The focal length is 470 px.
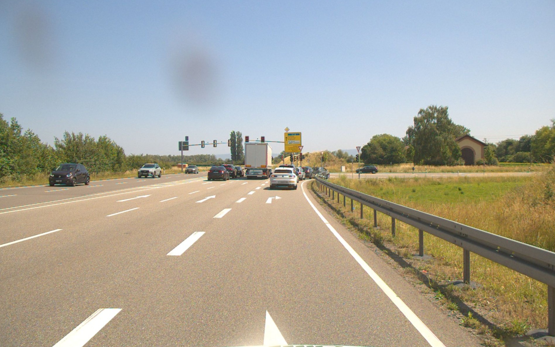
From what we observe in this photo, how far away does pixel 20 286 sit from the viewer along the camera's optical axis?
19.8 ft

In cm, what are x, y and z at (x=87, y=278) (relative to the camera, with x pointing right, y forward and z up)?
(-260, 650, -137)

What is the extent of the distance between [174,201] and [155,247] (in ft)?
38.6

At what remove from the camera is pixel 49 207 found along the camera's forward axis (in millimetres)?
17367

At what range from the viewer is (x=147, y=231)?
11189 millimetres

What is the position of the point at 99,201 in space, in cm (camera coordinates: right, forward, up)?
(-758, 2019, -115)

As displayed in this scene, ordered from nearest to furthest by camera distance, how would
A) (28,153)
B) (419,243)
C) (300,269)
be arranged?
(300,269), (419,243), (28,153)

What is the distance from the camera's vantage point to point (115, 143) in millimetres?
59011

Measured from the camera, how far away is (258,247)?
891 cm

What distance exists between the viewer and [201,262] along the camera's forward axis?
25.0ft

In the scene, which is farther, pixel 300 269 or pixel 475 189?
pixel 475 189

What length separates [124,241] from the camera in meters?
9.72

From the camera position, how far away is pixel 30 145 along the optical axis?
40490mm

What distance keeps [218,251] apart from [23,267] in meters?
3.10

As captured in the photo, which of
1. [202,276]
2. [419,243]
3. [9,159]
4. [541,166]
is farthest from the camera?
[9,159]

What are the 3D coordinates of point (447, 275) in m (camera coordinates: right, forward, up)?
(2.41, 6.71, -1.38)

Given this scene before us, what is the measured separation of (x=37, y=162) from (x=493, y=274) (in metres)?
42.2

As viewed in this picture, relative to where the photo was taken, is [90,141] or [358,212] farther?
[90,141]

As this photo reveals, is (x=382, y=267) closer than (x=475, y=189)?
Yes

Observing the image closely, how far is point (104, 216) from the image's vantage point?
14113 millimetres

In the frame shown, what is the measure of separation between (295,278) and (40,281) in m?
3.40

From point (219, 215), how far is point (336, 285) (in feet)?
28.8

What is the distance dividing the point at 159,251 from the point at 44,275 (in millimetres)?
2230
